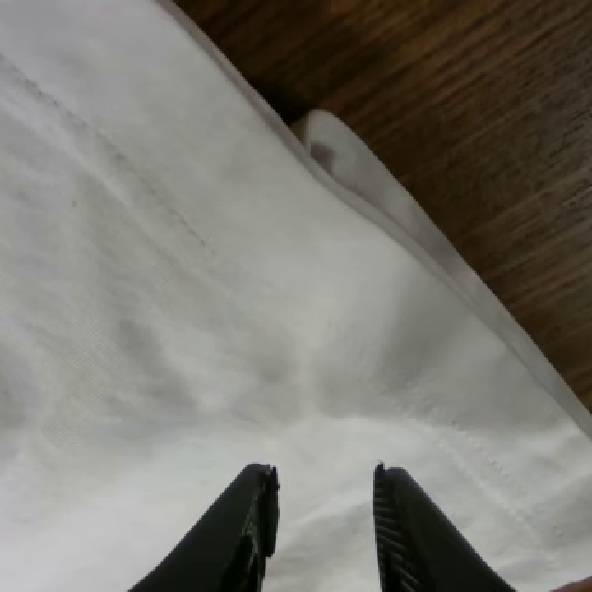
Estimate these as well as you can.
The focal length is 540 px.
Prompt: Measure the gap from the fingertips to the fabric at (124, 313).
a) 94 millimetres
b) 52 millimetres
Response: b

